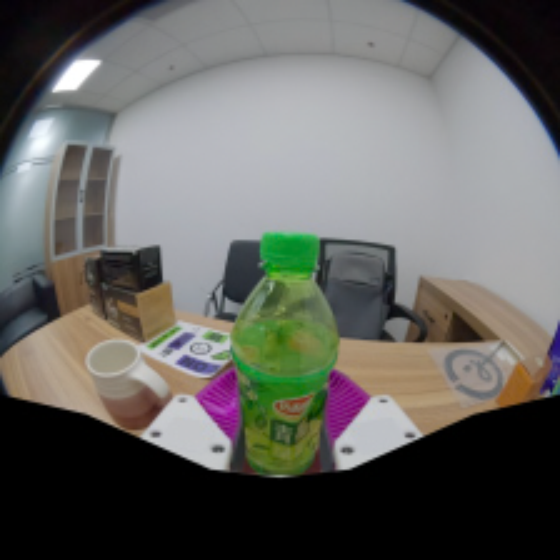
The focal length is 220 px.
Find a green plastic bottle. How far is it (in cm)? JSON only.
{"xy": [281, 351], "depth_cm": 8.6}
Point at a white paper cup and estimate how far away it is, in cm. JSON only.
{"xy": [116, 381], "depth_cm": 14.1}
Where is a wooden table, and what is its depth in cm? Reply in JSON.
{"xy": [401, 376], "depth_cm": 28.2}
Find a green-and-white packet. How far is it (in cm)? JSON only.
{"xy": [183, 348], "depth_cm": 33.7}
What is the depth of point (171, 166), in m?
1.55
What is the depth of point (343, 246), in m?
1.12
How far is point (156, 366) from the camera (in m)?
0.28
